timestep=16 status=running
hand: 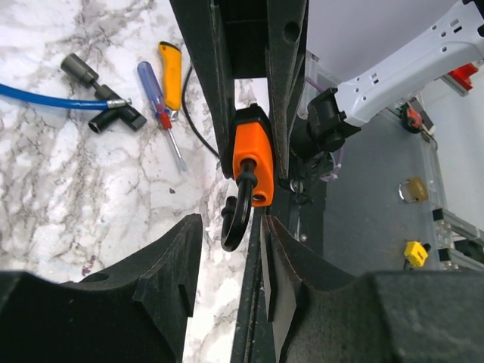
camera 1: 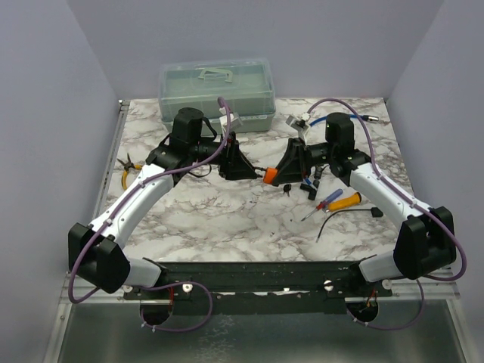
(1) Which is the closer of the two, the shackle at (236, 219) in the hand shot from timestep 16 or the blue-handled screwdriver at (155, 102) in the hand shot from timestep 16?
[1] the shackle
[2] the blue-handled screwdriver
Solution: [1]
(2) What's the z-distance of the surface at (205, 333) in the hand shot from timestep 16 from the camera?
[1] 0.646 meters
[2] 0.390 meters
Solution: [2]
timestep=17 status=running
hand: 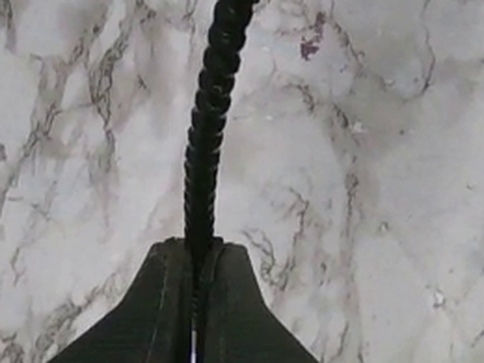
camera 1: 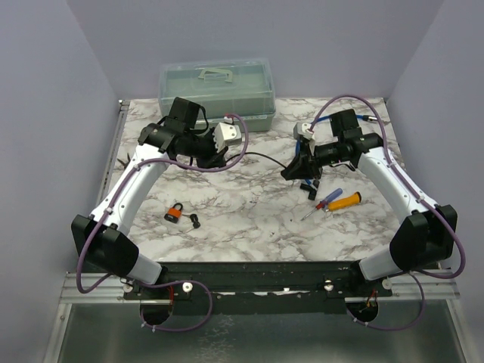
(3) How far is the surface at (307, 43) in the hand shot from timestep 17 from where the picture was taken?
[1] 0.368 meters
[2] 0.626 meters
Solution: [1]
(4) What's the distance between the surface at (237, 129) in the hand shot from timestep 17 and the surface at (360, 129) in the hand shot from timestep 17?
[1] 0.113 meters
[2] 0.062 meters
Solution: [2]
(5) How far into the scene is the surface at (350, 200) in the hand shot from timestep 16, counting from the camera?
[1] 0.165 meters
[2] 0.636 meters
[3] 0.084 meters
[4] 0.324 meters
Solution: [2]
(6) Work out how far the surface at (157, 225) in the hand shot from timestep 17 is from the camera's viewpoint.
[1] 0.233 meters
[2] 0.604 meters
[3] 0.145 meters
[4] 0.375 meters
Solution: [4]
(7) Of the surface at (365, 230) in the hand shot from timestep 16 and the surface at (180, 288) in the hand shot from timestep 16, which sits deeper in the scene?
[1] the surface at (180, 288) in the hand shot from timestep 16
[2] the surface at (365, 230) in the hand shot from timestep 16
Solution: [2]
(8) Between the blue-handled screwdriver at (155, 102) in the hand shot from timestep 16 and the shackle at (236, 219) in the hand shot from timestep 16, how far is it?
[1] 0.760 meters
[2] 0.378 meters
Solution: [2]
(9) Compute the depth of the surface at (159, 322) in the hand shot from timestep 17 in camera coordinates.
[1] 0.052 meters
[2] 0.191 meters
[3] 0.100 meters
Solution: [3]
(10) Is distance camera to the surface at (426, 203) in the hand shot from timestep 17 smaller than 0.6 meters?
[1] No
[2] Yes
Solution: [2]
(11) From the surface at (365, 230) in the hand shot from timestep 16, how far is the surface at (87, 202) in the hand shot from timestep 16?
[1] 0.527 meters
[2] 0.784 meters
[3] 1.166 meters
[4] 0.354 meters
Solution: [1]
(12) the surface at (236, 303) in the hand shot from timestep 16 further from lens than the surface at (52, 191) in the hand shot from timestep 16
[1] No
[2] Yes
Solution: [2]
